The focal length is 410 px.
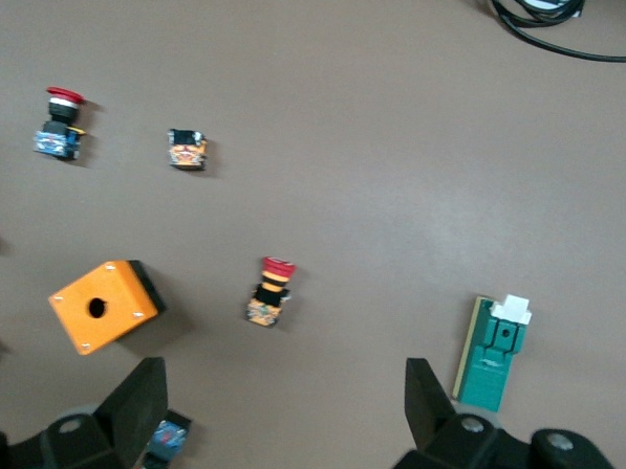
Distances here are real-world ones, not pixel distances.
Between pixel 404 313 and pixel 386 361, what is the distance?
60mm

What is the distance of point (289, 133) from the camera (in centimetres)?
48.4

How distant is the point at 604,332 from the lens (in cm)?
46.4

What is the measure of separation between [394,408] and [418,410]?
0.375 meters

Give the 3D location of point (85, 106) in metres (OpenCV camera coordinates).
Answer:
(-0.277, -0.156, 0.494)

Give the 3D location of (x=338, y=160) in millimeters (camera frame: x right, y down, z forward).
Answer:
(30, -88, 481)

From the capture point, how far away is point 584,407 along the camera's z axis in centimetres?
46.3

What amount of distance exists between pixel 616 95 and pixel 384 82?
274 millimetres

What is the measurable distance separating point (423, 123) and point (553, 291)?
0.250 m

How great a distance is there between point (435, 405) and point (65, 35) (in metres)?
0.589

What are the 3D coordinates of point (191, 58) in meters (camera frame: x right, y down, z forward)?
(-0.147, -0.214, 0.491)

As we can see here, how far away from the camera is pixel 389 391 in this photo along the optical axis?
47.2 cm

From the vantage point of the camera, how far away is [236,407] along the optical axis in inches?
18.82

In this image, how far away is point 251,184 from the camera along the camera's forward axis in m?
0.484

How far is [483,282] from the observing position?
0.471 metres

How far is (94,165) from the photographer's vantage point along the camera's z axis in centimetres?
49.2

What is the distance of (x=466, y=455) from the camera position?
93 mm

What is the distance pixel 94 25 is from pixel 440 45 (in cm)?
42.2
